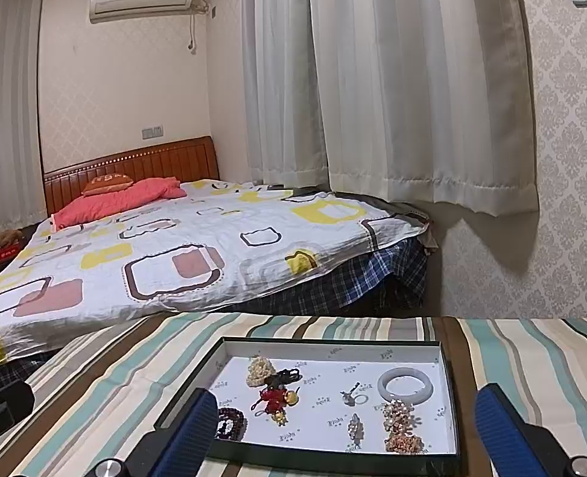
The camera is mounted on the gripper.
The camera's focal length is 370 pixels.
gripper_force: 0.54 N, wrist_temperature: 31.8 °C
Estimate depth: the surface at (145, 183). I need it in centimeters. 232.0cm
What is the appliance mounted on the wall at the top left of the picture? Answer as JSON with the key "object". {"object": "air conditioner"}
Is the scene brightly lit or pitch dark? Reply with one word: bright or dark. Bright
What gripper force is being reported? The reported gripper force is 0.54 N.
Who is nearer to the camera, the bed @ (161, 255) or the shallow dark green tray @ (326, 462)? the shallow dark green tray
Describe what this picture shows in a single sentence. A bedroom with a patterned bed and pale curtains is seen behind a striped surface holding a shallow box of small jewelry and trinkets, with gripper fingers at the lower edges.
